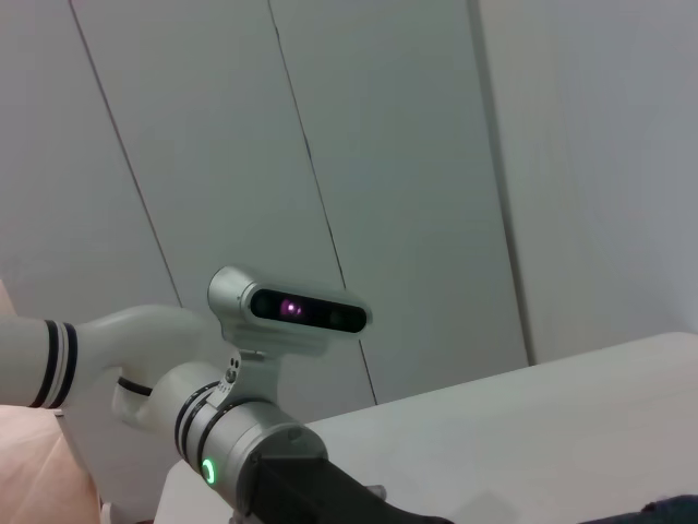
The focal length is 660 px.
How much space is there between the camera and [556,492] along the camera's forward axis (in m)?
0.529

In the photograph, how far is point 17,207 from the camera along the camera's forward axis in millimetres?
1392

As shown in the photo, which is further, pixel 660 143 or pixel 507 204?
pixel 507 204

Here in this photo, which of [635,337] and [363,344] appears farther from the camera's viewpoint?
[363,344]

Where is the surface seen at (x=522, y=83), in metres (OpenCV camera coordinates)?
(0.262, -0.285, 1.044)

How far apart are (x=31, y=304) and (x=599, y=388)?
126.1 centimetres

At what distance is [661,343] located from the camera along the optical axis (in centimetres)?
70.3

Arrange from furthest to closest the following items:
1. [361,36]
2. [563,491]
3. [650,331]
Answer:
[361,36], [650,331], [563,491]

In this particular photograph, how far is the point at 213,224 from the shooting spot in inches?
54.93

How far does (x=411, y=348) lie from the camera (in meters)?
1.469

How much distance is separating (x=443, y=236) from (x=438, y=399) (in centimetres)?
69.5

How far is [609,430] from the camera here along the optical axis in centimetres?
58.5

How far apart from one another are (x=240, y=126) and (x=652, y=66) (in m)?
0.863

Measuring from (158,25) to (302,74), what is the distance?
0.285 meters

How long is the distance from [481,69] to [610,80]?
555 millimetres

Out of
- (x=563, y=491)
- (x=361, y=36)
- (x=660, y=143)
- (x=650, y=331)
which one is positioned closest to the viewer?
(x=563, y=491)

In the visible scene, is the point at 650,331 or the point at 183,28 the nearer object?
the point at 650,331

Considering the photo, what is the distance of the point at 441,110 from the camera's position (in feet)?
4.238

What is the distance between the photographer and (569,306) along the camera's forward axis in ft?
3.566

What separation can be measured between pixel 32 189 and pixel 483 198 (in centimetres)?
92.9

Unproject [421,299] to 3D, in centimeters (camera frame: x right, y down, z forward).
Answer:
(14.1, 7.6, 142.8)

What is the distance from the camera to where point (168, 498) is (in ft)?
2.191

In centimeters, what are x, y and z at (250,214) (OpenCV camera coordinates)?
(-22.3, -10.5, 138.7)
